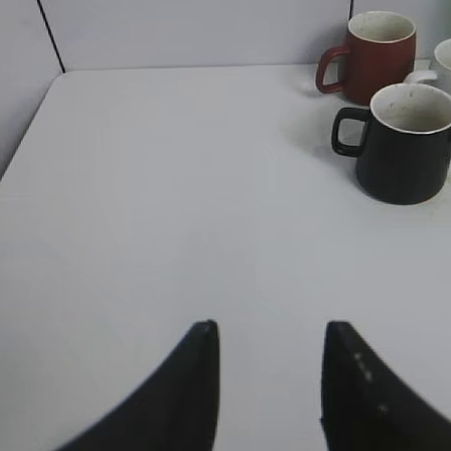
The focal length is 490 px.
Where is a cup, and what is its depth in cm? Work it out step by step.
Location: (403, 153)
Endpoints: (380, 199), (403, 83)
Size in the image = √((403 − 380)² + (199 − 83)²) = 118 px
Actual size ≈ 11.6 cm
Depth = focal length × actual size ÷ size in the image = 490 × 11.6 ÷ 118 = 48.2 cm
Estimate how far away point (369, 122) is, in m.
0.464
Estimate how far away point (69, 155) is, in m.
0.561
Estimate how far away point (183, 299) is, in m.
0.421
